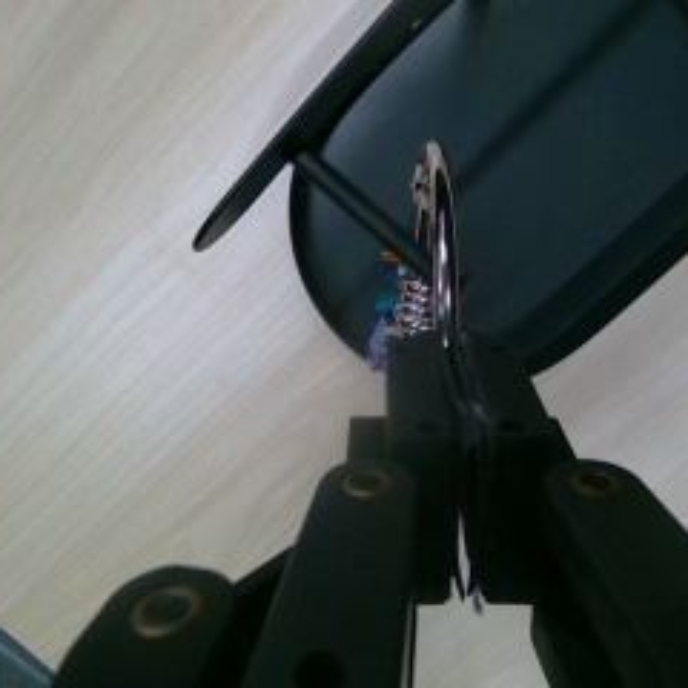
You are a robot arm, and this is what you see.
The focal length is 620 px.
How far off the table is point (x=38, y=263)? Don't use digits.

zero inches

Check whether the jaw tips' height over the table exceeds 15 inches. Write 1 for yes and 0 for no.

0

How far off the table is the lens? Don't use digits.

twelve inches

